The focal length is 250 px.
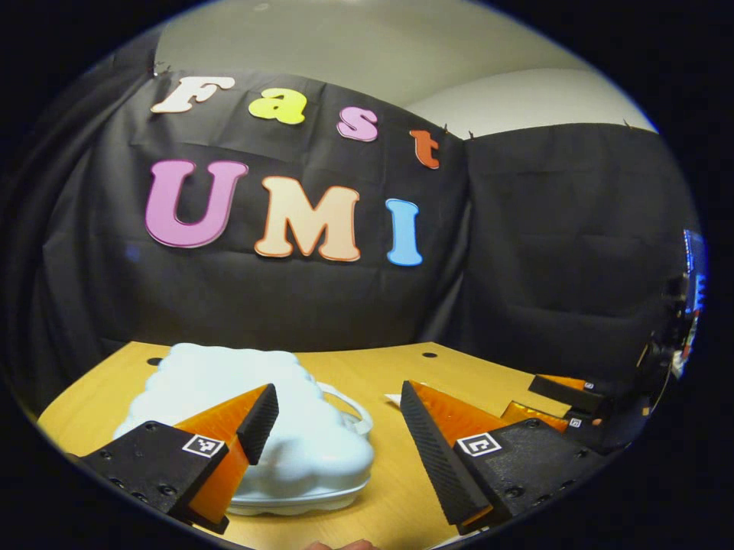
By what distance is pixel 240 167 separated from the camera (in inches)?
24.55

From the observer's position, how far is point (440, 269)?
1.02 m

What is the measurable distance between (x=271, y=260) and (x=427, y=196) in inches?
27.46

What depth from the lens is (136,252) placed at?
0.48 m

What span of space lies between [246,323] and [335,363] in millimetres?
303

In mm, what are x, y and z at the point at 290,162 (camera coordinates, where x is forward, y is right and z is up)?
(709, -243, 431)

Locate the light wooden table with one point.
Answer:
(388, 490)

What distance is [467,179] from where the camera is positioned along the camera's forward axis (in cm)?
107.5

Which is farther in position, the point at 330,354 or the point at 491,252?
the point at 491,252

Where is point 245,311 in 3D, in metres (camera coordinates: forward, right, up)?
(0.666, -0.363, -0.124)

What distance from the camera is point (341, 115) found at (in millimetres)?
792

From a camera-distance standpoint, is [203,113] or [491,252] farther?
[491,252]

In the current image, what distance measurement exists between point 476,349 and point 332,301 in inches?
25.25

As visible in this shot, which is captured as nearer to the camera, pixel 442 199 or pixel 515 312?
pixel 515 312

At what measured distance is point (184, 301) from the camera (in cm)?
57.4

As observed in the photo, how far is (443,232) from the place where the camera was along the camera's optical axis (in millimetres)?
1007

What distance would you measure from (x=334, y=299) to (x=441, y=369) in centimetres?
42.5

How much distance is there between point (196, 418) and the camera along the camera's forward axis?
0.238 ft
